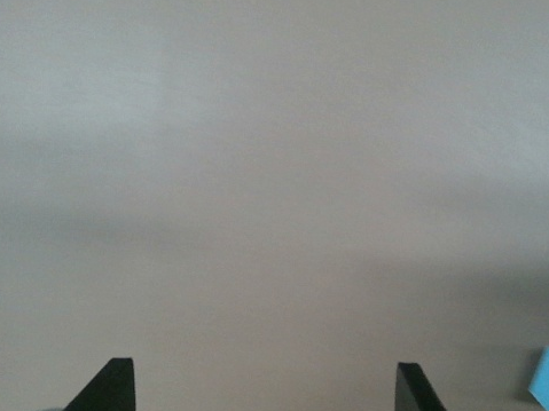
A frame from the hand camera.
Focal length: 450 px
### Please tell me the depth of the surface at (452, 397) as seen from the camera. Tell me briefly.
The surface at (452, 397) appears at a camera distance of 492 mm.

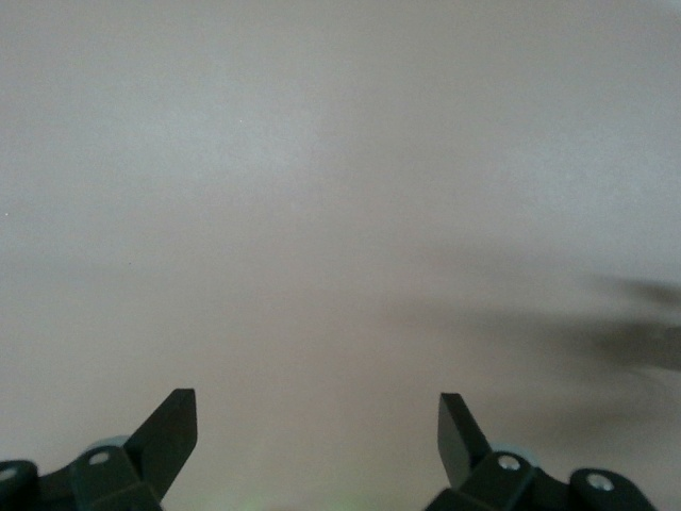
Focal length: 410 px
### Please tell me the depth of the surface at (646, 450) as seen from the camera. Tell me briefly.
The surface at (646, 450) appears at a camera distance of 615 mm.

